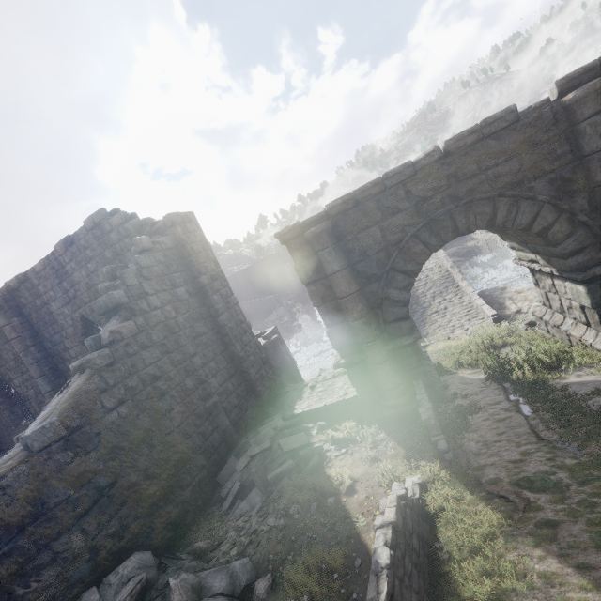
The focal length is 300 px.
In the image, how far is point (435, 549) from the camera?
3832 millimetres

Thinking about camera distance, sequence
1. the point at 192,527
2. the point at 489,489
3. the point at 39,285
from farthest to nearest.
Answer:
the point at 39,285 > the point at 192,527 > the point at 489,489

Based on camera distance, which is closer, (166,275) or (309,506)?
(309,506)

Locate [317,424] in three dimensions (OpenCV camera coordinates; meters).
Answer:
(0.48, 3.45, 8.34)

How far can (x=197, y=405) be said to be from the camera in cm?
827

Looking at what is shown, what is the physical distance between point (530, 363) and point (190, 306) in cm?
929

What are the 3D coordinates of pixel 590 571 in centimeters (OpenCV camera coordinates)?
(283, 264, 293)

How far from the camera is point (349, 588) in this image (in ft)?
12.9

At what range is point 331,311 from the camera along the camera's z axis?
7.81 metres

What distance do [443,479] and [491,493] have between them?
0.66 metres

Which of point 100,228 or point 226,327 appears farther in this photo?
point 100,228

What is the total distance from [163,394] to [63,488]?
258 cm

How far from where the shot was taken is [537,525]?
3537 millimetres

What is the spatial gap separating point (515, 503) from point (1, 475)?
746 cm

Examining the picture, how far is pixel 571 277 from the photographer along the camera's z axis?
21.2ft

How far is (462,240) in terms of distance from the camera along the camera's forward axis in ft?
112

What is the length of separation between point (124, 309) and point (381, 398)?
696cm

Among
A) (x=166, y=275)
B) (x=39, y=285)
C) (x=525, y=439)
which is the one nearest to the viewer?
(x=525, y=439)

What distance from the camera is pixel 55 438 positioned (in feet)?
17.5

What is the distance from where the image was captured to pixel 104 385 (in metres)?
6.38

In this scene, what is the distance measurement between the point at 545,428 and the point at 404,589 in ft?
12.2

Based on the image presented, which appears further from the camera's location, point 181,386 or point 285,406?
point 285,406

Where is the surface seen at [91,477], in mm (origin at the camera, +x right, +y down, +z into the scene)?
(-3846, 3258, 5531)
